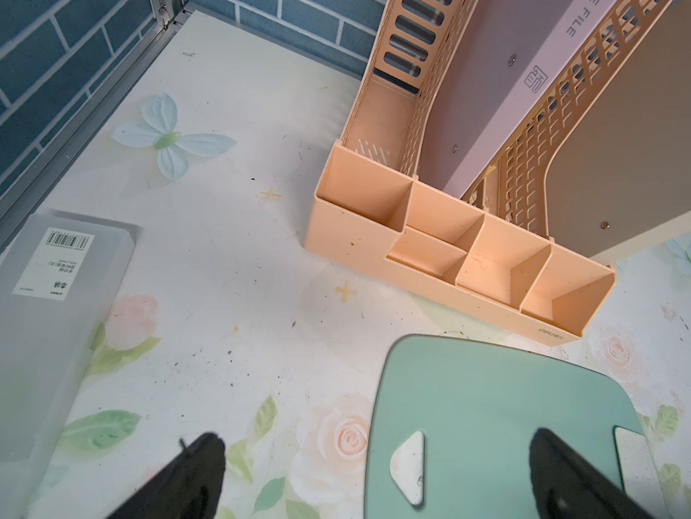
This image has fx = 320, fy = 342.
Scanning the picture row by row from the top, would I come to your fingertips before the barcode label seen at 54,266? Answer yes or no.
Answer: no
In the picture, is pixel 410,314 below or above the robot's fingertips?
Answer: above
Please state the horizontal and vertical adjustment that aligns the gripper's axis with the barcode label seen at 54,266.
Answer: 25.6 cm to the left, 3.3 cm down
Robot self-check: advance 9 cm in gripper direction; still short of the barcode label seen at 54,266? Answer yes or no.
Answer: yes
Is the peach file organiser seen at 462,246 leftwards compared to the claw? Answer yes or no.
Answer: no
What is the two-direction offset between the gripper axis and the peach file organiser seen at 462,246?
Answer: 9.2 cm to the right, 5.7 cm down
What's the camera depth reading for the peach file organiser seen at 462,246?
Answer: about 33.7 cm
